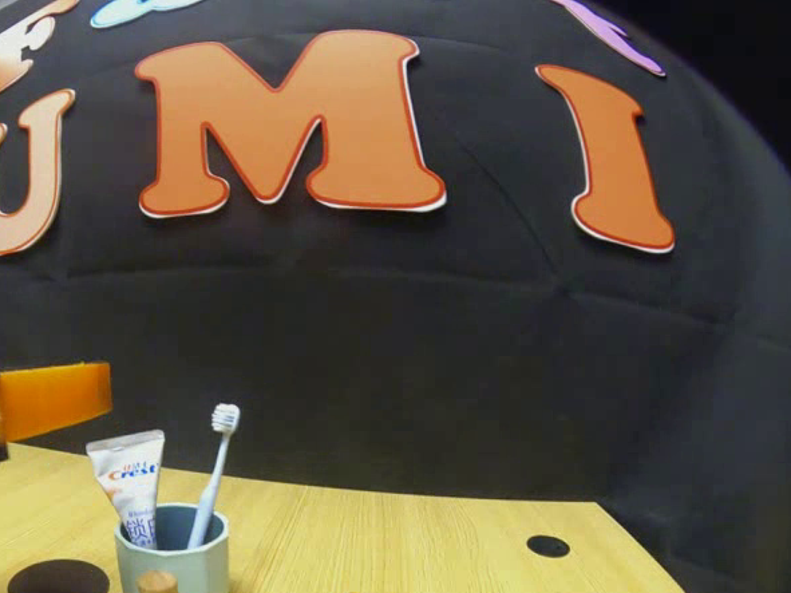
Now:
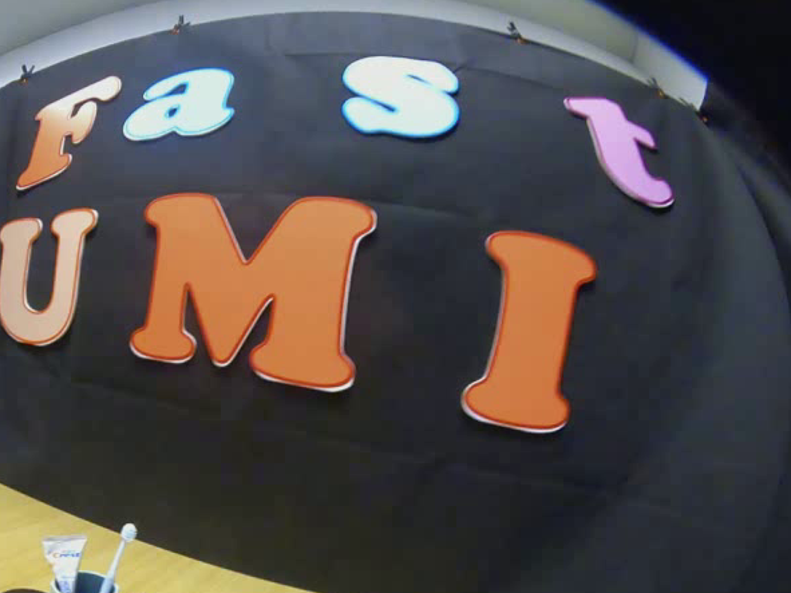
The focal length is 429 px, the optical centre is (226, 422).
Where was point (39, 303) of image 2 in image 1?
[14, 203]
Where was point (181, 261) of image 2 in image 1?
[191, 105]
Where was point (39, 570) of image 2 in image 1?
[68, 531]
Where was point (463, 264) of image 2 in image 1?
[521, 87]
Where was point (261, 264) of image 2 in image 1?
[296, 89]
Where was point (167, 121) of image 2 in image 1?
[142, 5]
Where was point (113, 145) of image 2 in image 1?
[79, 39]
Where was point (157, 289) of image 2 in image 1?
[165, 140]
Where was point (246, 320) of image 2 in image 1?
[292, 146]
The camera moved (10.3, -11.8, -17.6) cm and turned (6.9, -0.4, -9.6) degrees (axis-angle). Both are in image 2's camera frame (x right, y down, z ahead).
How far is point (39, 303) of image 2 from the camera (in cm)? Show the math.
Same point in image 1: (14, 203)
Lens distortion: too large to triangulate
Estimated depth ≈ 79.2 cm
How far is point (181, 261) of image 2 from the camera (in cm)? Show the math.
Same point in image 1: (191, 105)
Lens distortion: too large to triangulate
Estimated depth ≈ 63.2 cm
